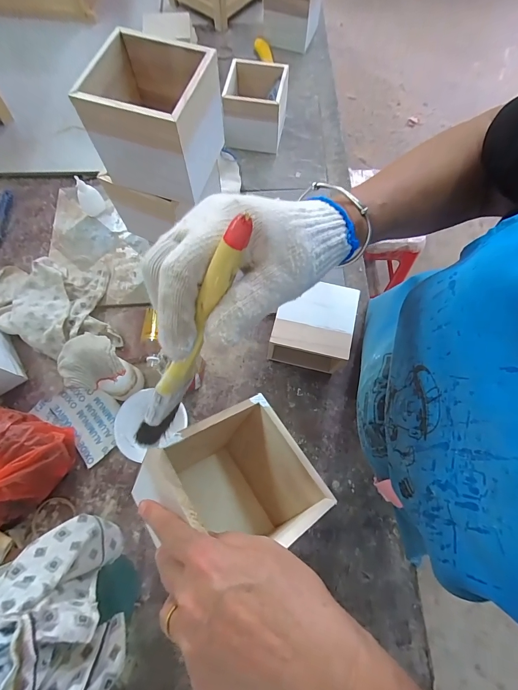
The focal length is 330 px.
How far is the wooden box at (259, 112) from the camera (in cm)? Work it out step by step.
Edges: (256, 60), (257, 152)
Physical size parallel to the image plane ≈ 20.5 cm
Size in pixels = √((257 − 256)² + (152 − 60)²) = 92 px
Depth = focal length × physical size ÷ size in pixels = 330 × 20.5 ÷ 92 = 73.5 cm
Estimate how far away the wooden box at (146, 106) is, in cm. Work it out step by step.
Edges: (142, 33), (142, 192)
Physical size parallel to the image plane ≈ 19.6 cm
Size in pixels = 192 − 33 = 159 px
Depth = focal length × physical size ÷ size in pixels = 330 × 19.6 ÷ 159 = 40.7 cm
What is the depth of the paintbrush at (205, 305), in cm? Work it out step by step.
Edges: (247, 215), (146, 447)
Physical size parallel to the image plane ≈ 15.2 cm
Size in pixels = √((247 − 146)² + (447 − 215)²) = 253 px
Depth = focal length × physical size ÷ size in pixels = 330 × 15.2 ÷ 253 = 19.8 cm
